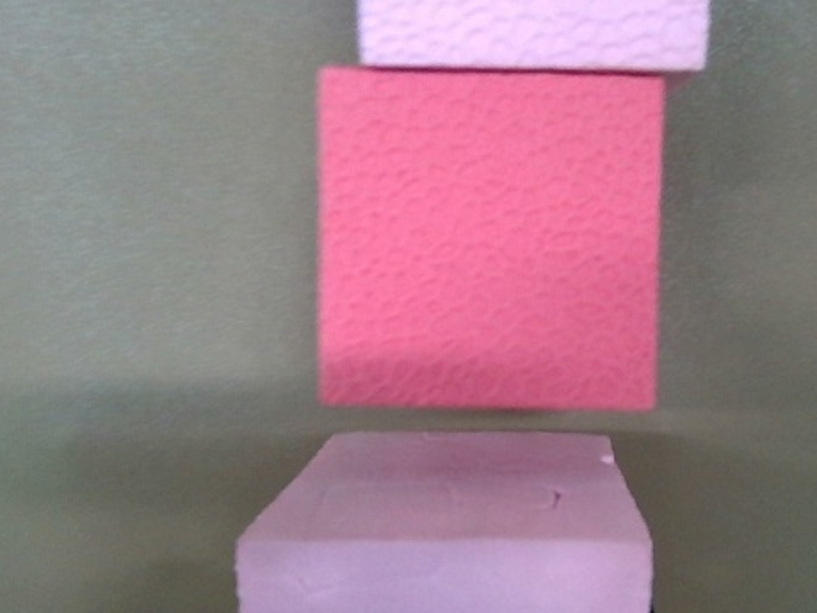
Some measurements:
Measured across, the pink block at (490, 198) comes to 59 mm.
